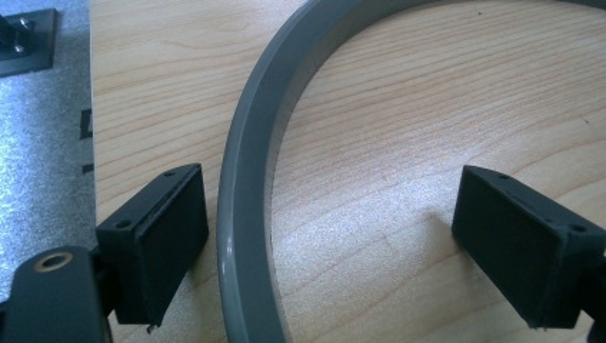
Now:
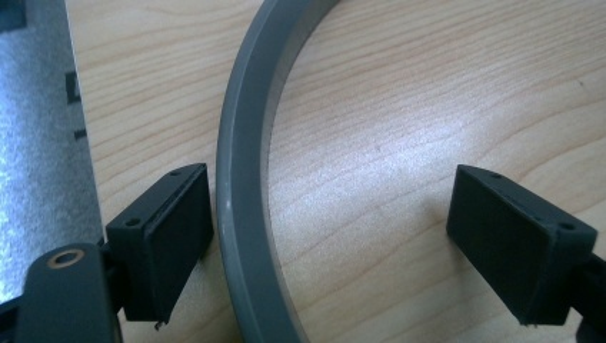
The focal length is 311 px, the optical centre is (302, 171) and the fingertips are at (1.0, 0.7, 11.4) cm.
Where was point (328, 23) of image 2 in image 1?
[335, 59]
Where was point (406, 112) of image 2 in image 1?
[413, 143]
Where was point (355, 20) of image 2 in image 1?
[361, 57]
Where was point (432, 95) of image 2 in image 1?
[438, 127]
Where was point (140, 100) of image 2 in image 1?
[150, 124]
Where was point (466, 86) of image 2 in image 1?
[472, 120]
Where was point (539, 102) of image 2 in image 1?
[546, 138]
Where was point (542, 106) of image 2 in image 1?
[549, 142]
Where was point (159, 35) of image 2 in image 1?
[174, 65]
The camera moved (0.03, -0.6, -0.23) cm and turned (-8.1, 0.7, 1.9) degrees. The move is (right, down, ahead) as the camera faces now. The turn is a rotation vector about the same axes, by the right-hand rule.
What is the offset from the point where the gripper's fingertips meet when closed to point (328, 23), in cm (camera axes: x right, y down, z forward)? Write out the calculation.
Match in image 1: (335, 59)
Lens distortion: small
With the camera's turn undone = (335, 59) rotated by (8.1, -0.7, -1.9) degrees = (328, 5)
Parallax in y = 5 − 23 = -18 px
Pixels from centre = 5 − 171 = -166 px
Depth = (focal length × move down − pixels from centre × move ahead) / parallax = (311 × (-0.6) − (-166) × (-0.23)) / (-18) = (-186.6 − 38.18) / (-18) = -224.78 / (-18) = 12.5 cm
Right of the camera = (x − centre x) × depth / focal length = (328 − 302) × 12.5 / 311 = 1.0 cm
Down from the camera = (y − centre y) × depth / focal length = (23 − 171) × 12.5 / 311 = -5.9 cm
From the fingertips = (right, down, depth) − fingertips = (1.0, -5.9, 12.5) − (1.0, 0.7, 11.4) = (0.0, -6.6, 1.1) cm
Would the fingertips close on that exact spot? no
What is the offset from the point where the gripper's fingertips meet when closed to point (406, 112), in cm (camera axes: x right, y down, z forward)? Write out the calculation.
Match in image 1: (413, 143)
Lens distortion: small
With the camera's turn undone = (413, 143) rotated by (8.1, -0.7, -1.9) degrees = (410, 94)
Parallax in y = 94 − 112 = -18 px
Pixels from centre = 94 − 171 = -77 px
Depth = (focal length × move down − pixels from centre × move ahead) / parallax = (311 × (-0.6) − (-77) × (-0.23)) / (-18) = (-186.6 − 17.71) / (-18) = -204.31 / (-18) = 11.4 cm
Right of the camera = (x − centre x) × depth / focal length = (406 − 302) × 11.4 / 311 = 3.8 cm
Down from the camera = (y − centre y) × depth / focal length = (112 − 171) × 11.4 / 311 = -2.2 cm
From the fingertips = (right, down, depth) − fingertips = (3.8, -2.2, 11.4) − (1.0, 0.7, 11.4) = (2.8, -2.9, 0.0) cm
Would the fingertips close on that exact spot? no
